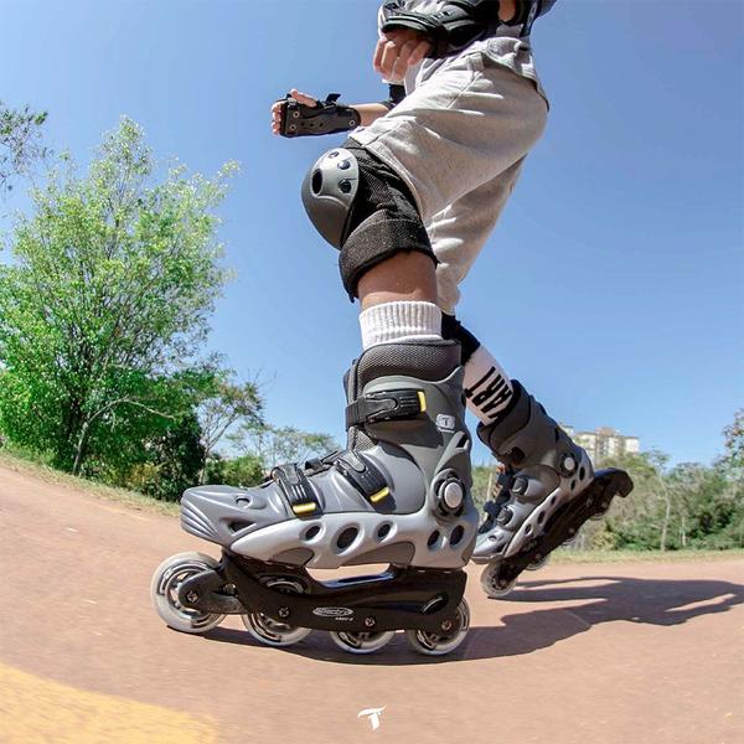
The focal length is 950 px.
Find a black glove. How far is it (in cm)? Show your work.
Pixel: (316, 117)
Edge pixels: (282, 118), (358, 115)
Span in pixels = √((358 − 282)² + (118 − 115)²) = 76 px
Physical span ≈ 13.6 cm
Depth = focal length × physical span / span in pixels = 950 × 13.6 / 76 = 170.0 cm
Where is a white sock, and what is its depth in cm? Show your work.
Pixel: (399, 323)
Edge pixels: (360, 326), (440, 318)
Span in pixels = √((440 − 360)² + (326 − 318)²) = 80 px
Physical span ≈ 9.7 cm
Depth = focal length × physical span / span in pixels = 950 × 9.7 / 80 = 115.2 cm
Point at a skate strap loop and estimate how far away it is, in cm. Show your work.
Pixel: (386, 407)
Edge pixels: (346, 414), (425, 399)
Span in pixels = √((425 − 346)² + (414 − 399)²) = 80 px
Physical span ≈ 9.3 cm
Depth = focal length × physical span / span in pixels = 950 × 9.3 / 80 = 110.4 cm
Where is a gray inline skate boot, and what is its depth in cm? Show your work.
Pixel: (346, 522)
Edge pixels: (187, 631), (463, 423)
Span in pixels = √((463 − 187)² + (631 − 423)²) = 346 px
Physical span ≈ 39.1 cm
Depth = focal length × physical span / span in pixels = 950 × 39.1 / 346 = 107.4 cm
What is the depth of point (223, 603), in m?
1.028
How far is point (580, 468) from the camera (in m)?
1.496
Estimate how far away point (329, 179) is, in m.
1.154
